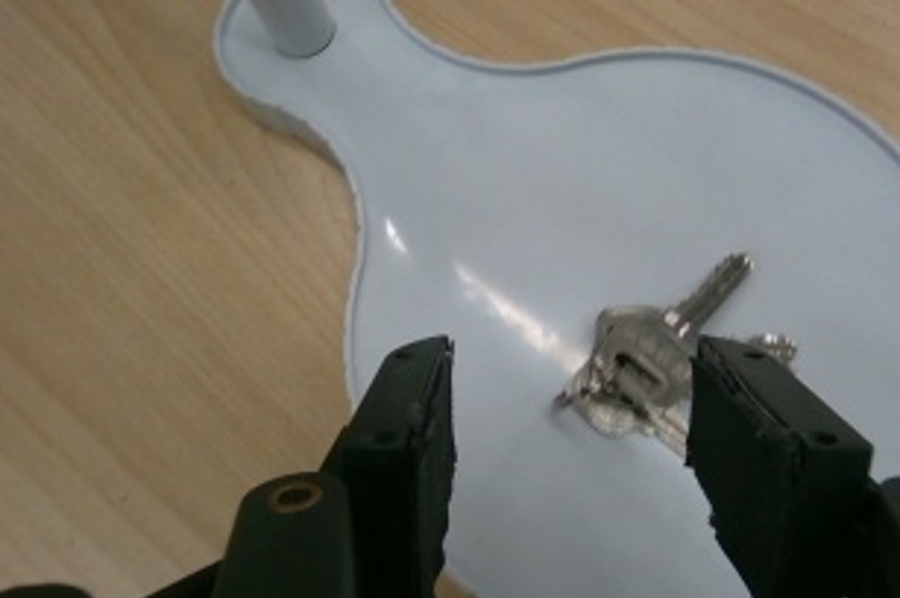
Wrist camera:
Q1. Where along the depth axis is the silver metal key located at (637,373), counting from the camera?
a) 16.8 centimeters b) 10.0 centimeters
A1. a

